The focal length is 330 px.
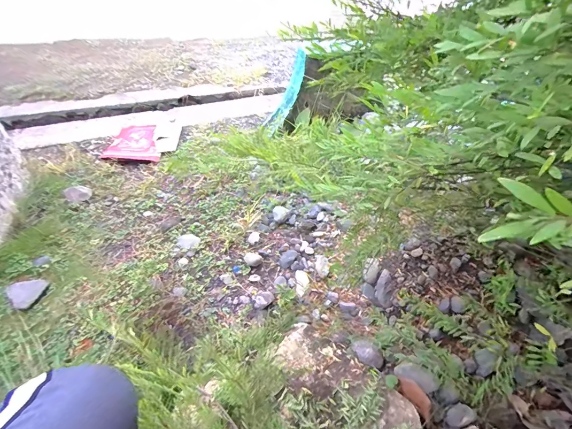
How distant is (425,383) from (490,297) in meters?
0.25

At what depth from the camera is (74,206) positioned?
39.24 inches

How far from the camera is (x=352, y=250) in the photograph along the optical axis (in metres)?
0.90

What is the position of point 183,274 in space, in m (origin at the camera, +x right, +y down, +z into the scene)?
(-0.267, 0.156, 0.844)

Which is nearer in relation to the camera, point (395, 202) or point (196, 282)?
point (196, 282)

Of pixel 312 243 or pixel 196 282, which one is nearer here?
pixel 196 282

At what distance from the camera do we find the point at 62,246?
86.8cm

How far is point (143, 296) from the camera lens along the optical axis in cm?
78.7

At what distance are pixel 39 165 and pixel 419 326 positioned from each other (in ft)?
4.04

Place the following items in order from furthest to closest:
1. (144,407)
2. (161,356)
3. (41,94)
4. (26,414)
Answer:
(41,94), (161,356), (144,407), (26,414)

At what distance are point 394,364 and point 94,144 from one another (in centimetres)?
136.9

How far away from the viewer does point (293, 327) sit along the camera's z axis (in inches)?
28.98

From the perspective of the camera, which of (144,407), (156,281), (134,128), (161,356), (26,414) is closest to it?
(26,414)

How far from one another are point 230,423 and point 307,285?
37.4 centimetres

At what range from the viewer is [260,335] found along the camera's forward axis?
701 millimetres

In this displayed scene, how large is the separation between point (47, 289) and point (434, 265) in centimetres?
90.7

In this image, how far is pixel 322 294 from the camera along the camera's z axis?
832 mm

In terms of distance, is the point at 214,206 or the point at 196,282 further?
the point at 214,206

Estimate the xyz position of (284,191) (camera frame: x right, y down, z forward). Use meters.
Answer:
(-0.006, -0.079, 1.110)

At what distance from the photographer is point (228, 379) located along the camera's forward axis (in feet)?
2.06

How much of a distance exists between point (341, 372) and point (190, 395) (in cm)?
30.6

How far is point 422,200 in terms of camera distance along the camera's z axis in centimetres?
90.2

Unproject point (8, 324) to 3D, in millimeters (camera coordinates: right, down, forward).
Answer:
(-599, 237, 701)
